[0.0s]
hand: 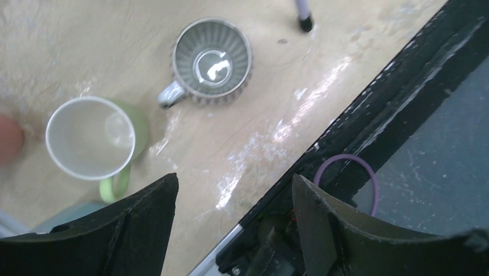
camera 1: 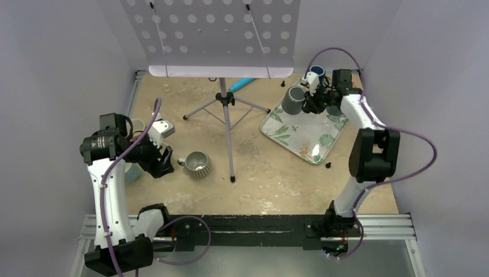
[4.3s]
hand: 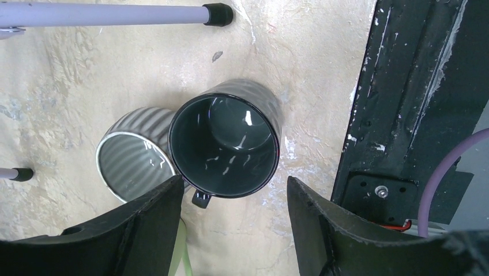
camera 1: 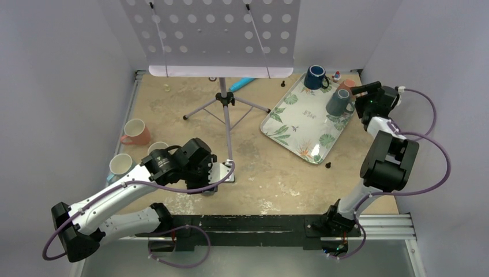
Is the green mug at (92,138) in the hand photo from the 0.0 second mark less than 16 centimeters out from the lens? no
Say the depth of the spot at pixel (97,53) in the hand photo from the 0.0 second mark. roughly 31.9 centimeters
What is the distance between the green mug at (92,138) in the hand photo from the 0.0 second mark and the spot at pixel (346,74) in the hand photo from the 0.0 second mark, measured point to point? roughly 36.2 centimeters
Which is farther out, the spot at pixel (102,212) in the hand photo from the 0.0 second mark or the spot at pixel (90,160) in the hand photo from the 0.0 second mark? the spot at pixel (90,160) in the hand photo from the 0.0 second mark
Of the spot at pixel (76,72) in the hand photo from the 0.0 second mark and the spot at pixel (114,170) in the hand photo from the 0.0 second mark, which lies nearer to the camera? the spot at pixel (114,170) in the hand photo from the 0.0 second mark
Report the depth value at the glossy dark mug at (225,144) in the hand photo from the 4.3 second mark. roughly 27.8 centimeters
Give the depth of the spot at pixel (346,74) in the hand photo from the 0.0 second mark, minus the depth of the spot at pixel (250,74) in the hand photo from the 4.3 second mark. 12.1 centimeters
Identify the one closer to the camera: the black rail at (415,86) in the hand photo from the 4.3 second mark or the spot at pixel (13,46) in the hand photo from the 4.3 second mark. the black rail at (415,86) in the hand photo from the 4.3 second mark
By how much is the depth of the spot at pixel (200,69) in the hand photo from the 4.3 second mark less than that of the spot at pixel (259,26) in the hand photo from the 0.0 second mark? 8.7 centimeters
